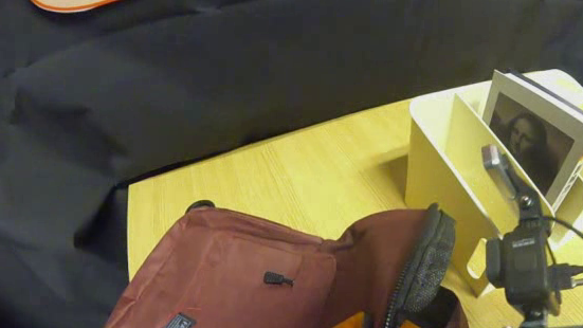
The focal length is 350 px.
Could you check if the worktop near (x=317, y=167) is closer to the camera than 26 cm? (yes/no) No
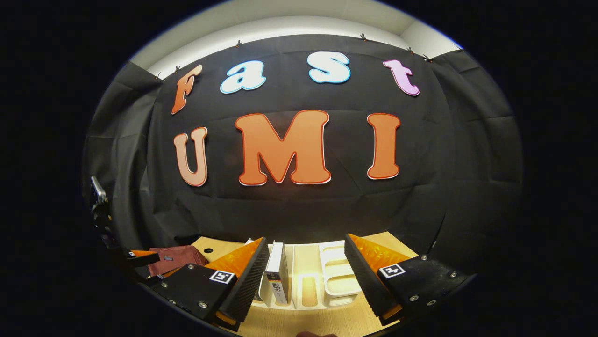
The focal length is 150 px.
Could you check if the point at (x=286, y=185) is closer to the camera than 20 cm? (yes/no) No
